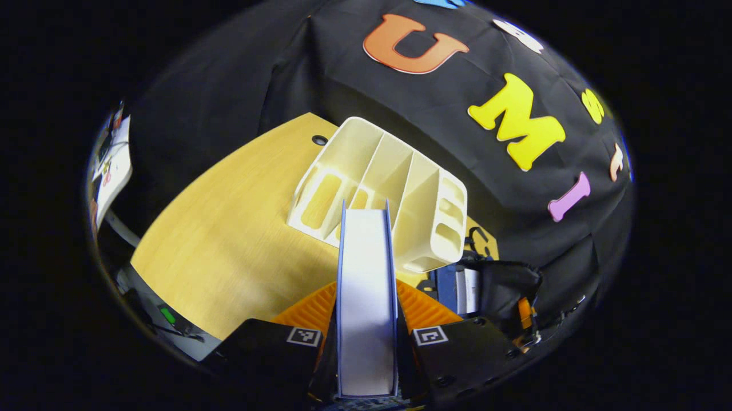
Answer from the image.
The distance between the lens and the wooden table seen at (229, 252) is 24 cm.
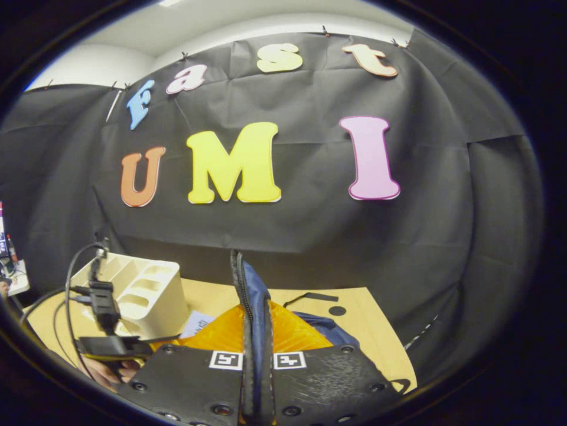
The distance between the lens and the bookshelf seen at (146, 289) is 35 cm.
